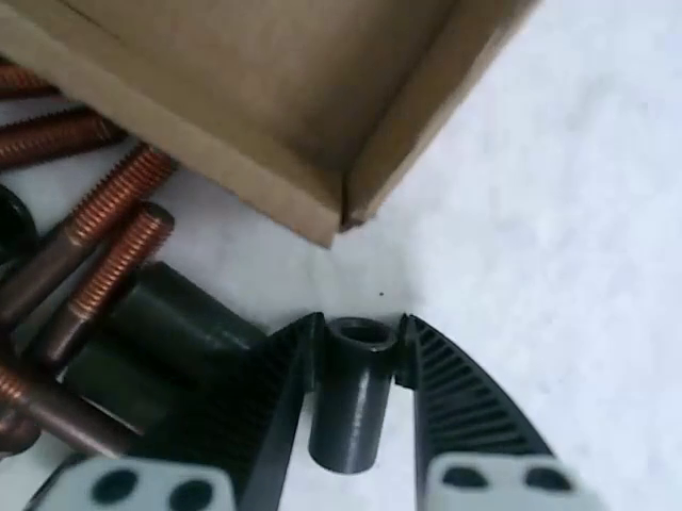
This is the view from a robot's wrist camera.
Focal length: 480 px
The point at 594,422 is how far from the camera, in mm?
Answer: Estimated at 137 mm.
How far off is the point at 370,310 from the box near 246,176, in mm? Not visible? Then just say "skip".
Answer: 64 mm or so.
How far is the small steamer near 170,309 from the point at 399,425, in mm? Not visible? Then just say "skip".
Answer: skip
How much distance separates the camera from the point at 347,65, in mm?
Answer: 108 mm from the camera.
